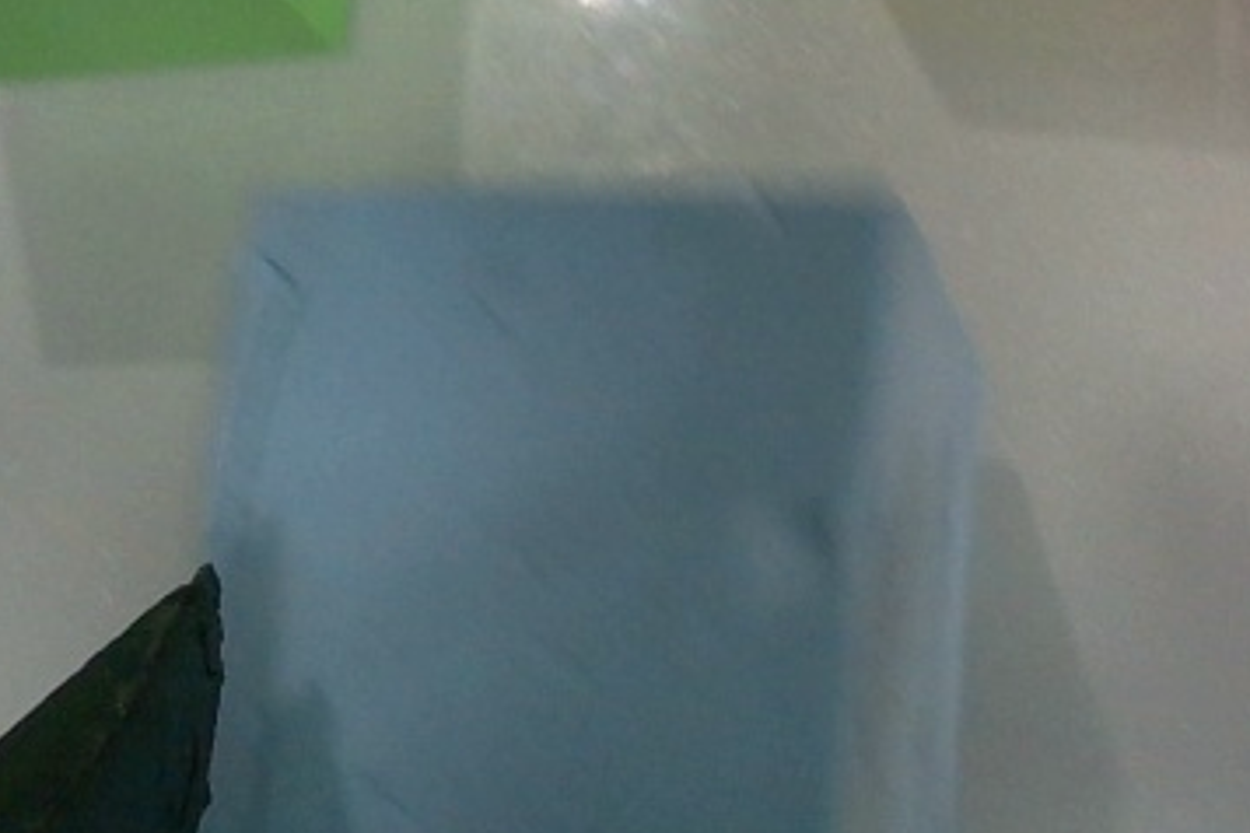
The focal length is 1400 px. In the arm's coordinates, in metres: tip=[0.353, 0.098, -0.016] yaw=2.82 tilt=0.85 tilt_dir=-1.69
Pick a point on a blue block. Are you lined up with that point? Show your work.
Blue block: at (600, 481)
Spot straight below the gripper: (740, 604)
Gap right in the picture ~ -0.011 m
Gap up in the picture ~ 0.009 m
Picture right, in the arm's axes = (cos(yaw), sin(yaw)) = (cos(2.82), sin(2.82)) = (-0.949, 0.316)
Picture up, in the arm's axes = (-sin(yaw), cos(yaw)) = (-0.316, -0.949)
Move = gap right * picture right + gap up * picture up = -0.011 * (-0.949, 0.316) + 0.009 * (-0.316, -0.949) = (0.008, -0.012) m
New position = tip + move = (0.353, 0.098) + (0.008, -0.012) = (0.361, 0.086) m
Length of the move = sqrt(0.008**2 + (-0.012)**2) = 0.014 m
Lined up (within 0.02 m)? 0.014 < 0.02, so yes
